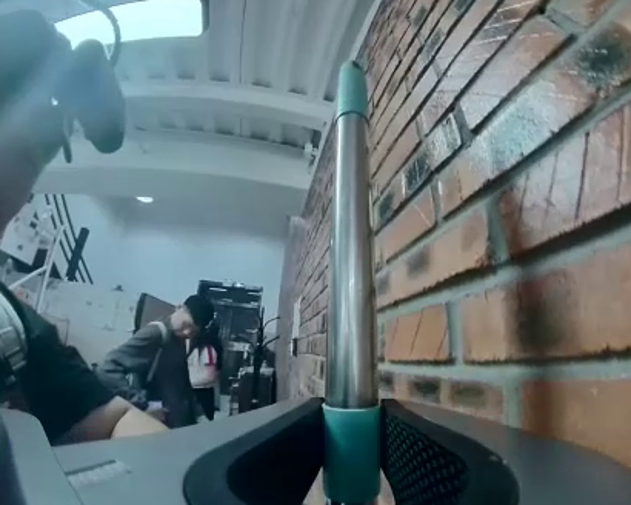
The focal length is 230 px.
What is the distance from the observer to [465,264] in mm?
154

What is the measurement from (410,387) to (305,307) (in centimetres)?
78.9

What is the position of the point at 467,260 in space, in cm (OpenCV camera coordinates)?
(11.4, 0.4, 15.3)

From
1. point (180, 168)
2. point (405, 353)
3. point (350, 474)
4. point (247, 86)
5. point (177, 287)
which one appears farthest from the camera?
point (177, 287)

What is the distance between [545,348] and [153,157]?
2.216 metres

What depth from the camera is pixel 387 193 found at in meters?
0.326

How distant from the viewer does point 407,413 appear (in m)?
0.075

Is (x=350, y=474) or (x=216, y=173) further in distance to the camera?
(x=216, y=173)

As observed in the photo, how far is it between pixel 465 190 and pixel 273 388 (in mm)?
3298

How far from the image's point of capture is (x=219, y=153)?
5.640 feet

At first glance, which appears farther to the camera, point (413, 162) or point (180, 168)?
point (180, 168)

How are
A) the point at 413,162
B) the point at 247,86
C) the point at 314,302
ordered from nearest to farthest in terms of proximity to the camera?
the point at 413,162
the point at 314,302
the point at 247,86

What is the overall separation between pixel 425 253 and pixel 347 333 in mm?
153

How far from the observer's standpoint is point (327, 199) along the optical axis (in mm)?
838

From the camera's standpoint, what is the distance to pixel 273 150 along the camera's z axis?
71.23 inches

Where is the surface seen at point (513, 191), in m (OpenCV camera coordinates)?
(0.127, -0.045, 0.119)

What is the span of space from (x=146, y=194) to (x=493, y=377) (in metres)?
2.441

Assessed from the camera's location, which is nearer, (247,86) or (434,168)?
(434,168)

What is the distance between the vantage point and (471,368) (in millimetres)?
124

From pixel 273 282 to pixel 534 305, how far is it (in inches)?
223.36

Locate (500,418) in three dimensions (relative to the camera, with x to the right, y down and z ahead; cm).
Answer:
(10.9, 9.7, 9.0)

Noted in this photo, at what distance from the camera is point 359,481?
0.072 meters

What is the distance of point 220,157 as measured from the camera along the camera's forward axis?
5.610 ft
